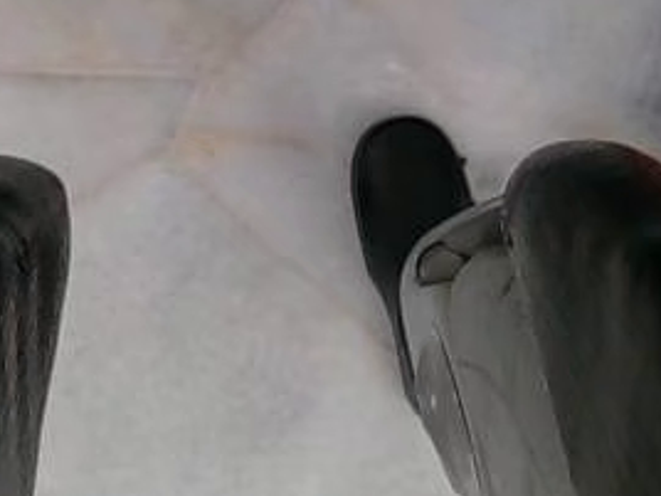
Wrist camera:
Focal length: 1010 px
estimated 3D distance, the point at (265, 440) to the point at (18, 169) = 584 millimetres
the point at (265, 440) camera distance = 662 millimetres
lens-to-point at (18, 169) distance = 93 millimetres
